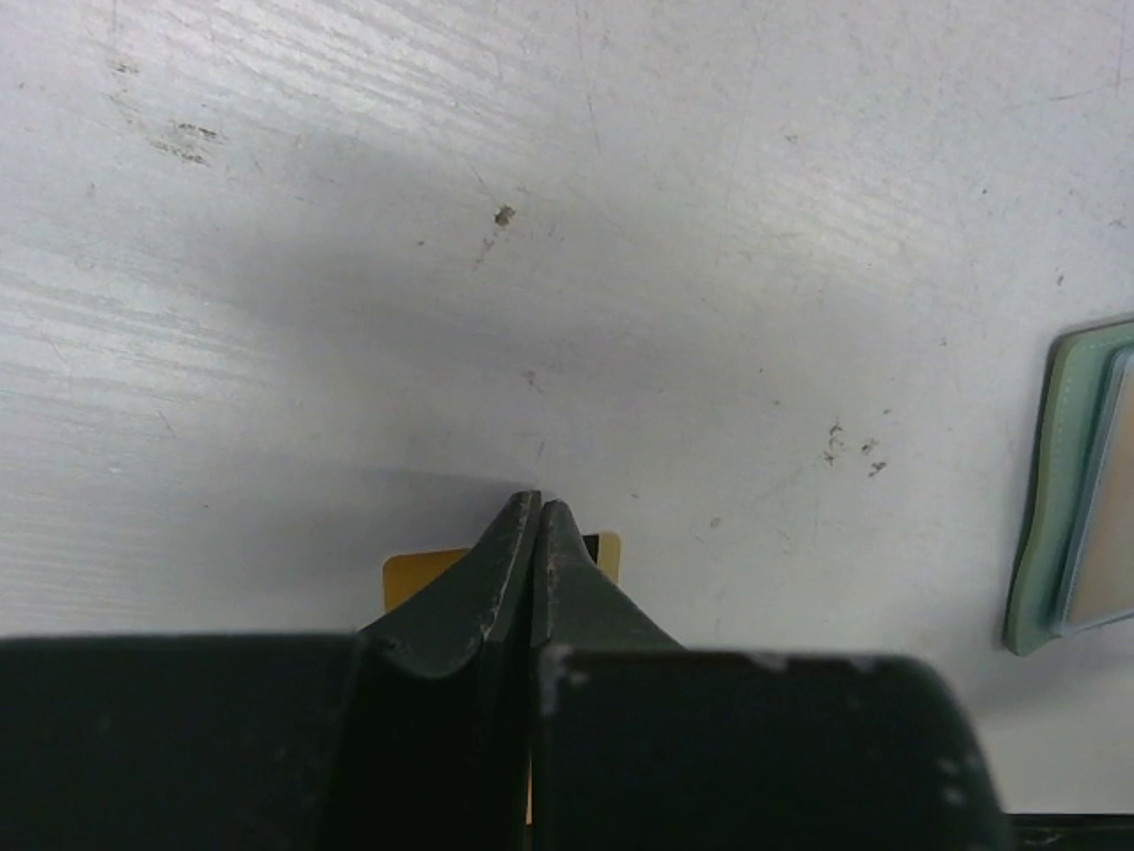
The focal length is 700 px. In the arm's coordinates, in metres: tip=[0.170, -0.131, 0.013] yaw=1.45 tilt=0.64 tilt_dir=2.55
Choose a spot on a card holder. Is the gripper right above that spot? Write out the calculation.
Card holder: at (1049, 479)
Spot straight below the gripper: (536, 508)
Offset right in the picture ~ 0.143 m
Offset up in the picture ~ -0.008 m (as if seen from straight overhead; perspective puts the point's pixel above the landing spot)
Picture right, in the arm's axes = (cos(yaw), sin(yaw)) = (cos(1.45), sin(1.45)) = (0.121, 0.993)
Picture up, in the arm's axes = (-sin(yaw), cos(yaw)) = (-0.993, 0.121)
Move = offset right * picture right + offset up * picture up = 0.143 * (0.121, 0.993) + (-0.008) * (-0.993, 0.121) = (0.025, 0.141) m
New position = tip + move = (0.170, -0.131) + (0.025, 0.141) = (0.195, 0.010) m
Distance to move = sqrt(0.025**2 + 0.141**2) = 0.143 m
Lined up (within 0.02 m)? 0.143 >= 0.02, so no
